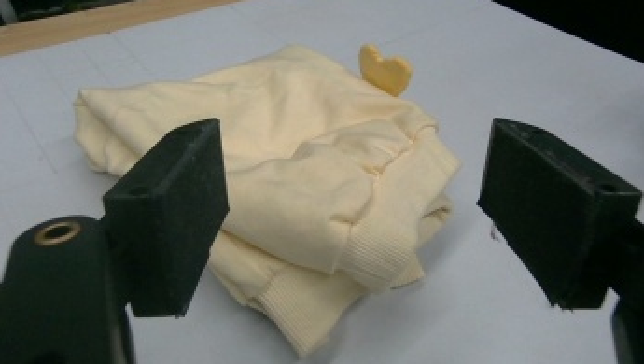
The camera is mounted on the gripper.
Q1. what is distance of the point at x=521, y=137 to the camera
A1. Estimated at 9.5 cm.

Q2. Work out how far the point at x=124, y=30 is from the camera's viewpoint.
A2. It's about 36.1 cm away.

Q3. Straight-line distance, the point at x=588, y=344 to the point at x=521, y=137?
A3. Looks like 15.4 cm.

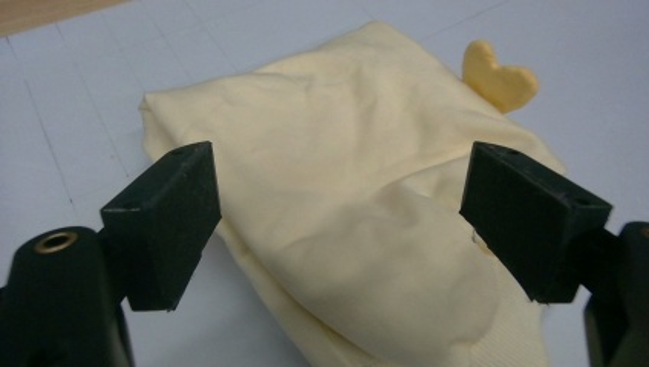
Q4. what is distance of the point at x=560, y=112 to the camera
A4. Estimated at 23.1 cm.

Q5. Work out how far the point at x=213, y=213 is from the camera's viewpoint.
A5. It's about 9.5 cm away.

Q6. Straight-line distance, the point at x=213, y=213 to the point at x=560, y=112?
A6. Looks like 24.7 cm.

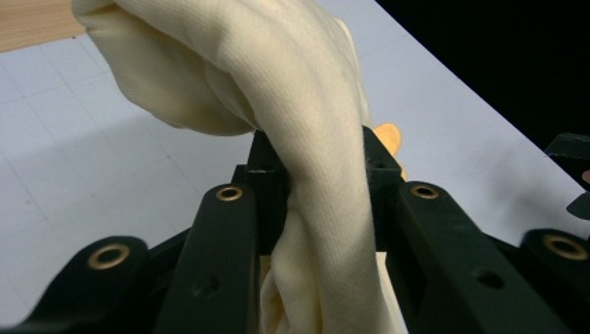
Q7. what is distance of the point at x=224, y=84 to the camera
A7. Estimated at 9.3 cm.

Q8. Work out how far the point at x=434, y=73 is from the camera's viewpoint.
A8. It's about 42.2 cm away.

Q9. Straight-line distance, the point at x=224, y=84 to the point at x=180, y=134?
A9. Looks like 18.3 cm.

